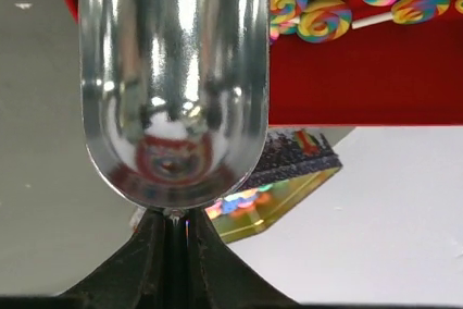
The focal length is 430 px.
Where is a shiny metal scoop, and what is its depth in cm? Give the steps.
Position in the image: (174, 19)
Edges: (80, 51), (267, 51)
Apparent span = 267 - 80 = 187 px
Real span ≈ 5.0 cm
Distance = focal length × real span / apparent span = 430 × 5.0 / 187 = 11.5 cm
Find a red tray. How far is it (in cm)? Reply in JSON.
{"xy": [457, 68], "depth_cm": 19.4}
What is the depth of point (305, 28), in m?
0.19
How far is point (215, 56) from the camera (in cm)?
11.0
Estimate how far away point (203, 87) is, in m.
0.11
